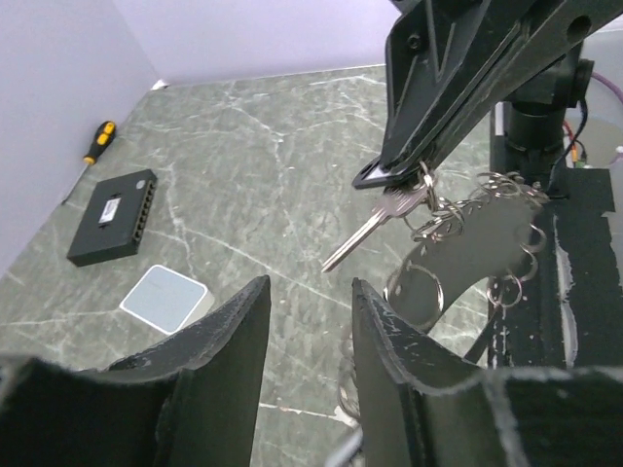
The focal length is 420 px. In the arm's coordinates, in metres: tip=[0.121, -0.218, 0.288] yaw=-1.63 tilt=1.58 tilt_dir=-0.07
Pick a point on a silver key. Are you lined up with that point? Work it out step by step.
Silver key: at (399, 199)
Going straight down, the gripper lands at: (402, 460)
Gap right in the image: about 0.036 m
Gap up in the image: about 0.024 m
Image right, in the arm's axes = (cos(yaw), sin(yaw)) = (cos(-1.63), sin(-1.63)) = (-0.059, -0.998)
Image up, in the arm's axes = (-sin(yaw), cos(yaw)) = (0.998, -0.059)
Move = gap right * image right + gap up * image up = 0.036 * (-0.059, -0.998) + 0.024 * (0.998, -0.059) = (0.022, -0.037) m
Goal = tip + move = (0.121, -0.218) + (0.022, -0.037) = (0.143, -0.255) m
Distance to move = sqrt(0.022^2 + (-0.037)^2) = 0.043 m
Lined up (within 0.02 m)? 0.043 >= 0.02, so no
